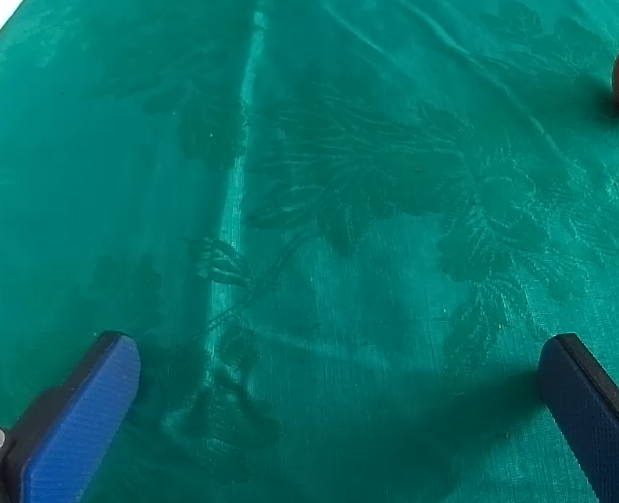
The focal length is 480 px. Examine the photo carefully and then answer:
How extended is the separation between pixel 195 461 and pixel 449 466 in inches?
2.29

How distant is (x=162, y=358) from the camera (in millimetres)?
118

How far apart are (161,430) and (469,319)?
8.2 centimetres

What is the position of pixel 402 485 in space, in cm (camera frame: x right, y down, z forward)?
(2.0, 5.3, 9.9)

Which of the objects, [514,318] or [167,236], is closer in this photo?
[514,318]

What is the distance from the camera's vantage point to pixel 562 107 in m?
0.160

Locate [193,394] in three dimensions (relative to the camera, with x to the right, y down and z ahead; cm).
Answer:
(-2.9, 3.6, 11.3)

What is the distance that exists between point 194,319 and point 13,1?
0.255m

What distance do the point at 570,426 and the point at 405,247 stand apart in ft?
0.216

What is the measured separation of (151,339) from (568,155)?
0.475 feet

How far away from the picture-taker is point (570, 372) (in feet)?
0.300

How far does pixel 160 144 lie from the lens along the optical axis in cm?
16.0

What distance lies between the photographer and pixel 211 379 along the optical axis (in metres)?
0.115

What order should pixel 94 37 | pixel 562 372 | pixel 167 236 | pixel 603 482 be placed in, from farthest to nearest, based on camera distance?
pixel 94 37 → pixel 167 236 → pixel 562 372 → pixel 603 482

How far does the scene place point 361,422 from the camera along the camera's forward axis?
10.8 centimetres

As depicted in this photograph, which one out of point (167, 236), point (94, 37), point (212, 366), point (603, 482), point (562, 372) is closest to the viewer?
point (603, 482)

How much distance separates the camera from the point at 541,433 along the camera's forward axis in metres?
0.101

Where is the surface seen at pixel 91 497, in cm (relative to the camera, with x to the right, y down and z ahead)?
(-5.4, 6.1, 9.9)

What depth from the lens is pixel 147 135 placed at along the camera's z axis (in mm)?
162

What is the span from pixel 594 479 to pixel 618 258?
75 mm

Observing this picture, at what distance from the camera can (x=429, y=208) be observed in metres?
0.139

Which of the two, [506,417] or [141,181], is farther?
[141,181]
